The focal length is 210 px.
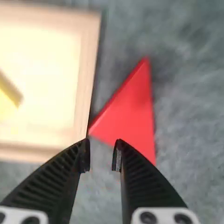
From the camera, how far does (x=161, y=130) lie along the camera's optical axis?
0.585ft

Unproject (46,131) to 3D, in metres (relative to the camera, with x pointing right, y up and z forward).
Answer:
(-0.055, -0.016, 0.176)

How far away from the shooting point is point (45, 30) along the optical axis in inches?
5.22

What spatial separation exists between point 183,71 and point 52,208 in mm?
121

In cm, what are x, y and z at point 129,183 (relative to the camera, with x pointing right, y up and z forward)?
(0.8, -3.1, 9.2)

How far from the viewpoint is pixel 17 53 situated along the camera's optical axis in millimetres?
141

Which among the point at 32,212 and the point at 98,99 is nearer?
the point at 32,212

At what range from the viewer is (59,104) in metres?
0.162

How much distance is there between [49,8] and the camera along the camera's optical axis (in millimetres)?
125

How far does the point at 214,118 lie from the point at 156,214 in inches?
4.81

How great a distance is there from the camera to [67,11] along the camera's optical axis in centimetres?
12.7

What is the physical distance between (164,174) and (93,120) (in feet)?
0.298

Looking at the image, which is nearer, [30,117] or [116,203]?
[30,117]

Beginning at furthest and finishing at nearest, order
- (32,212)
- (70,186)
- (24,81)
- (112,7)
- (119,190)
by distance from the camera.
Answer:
1. (119,190)
2. (24,81)
3. (112,7)
4. (70,186)
5. (32,212)

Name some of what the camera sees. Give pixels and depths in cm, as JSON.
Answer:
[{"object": "square wooden tray", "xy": [89, 70], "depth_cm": 14.4}]

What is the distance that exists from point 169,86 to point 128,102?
31 millimetres

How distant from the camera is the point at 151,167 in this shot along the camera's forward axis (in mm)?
103

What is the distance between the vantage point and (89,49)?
0.448ft
